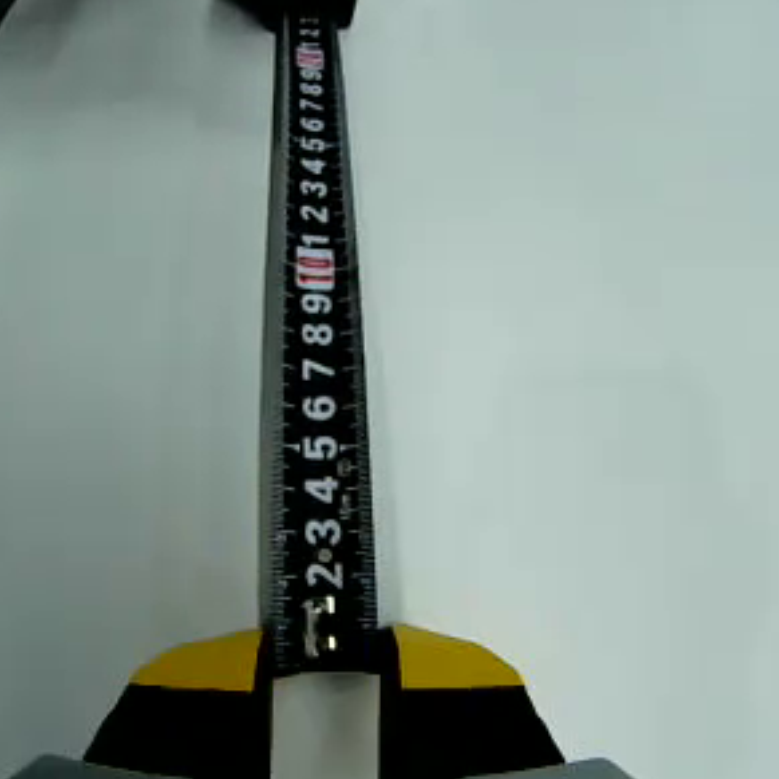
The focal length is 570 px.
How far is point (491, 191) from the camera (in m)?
0.173
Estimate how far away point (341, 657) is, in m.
0.102
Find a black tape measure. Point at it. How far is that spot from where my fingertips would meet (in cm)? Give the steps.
Where the fingertips would meet: at (343, 608), depth ≈ 12.5 cm
Black tape measure: at (317, 576), depth ≈ 10.9 cm
Ahead = object depth − fingertip depth = 10.9 − 12.5 = -1.6 cm
Right of the fingertips ≈ -0.6 cm
Down from the fingertips ≈ -1.6 cm
Straight-line distance = √(ahead² + right² + down²) = √((-1.6)² + (-0.6)² + (-1.6)²) = 2.3 cm
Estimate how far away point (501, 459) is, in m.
0.138
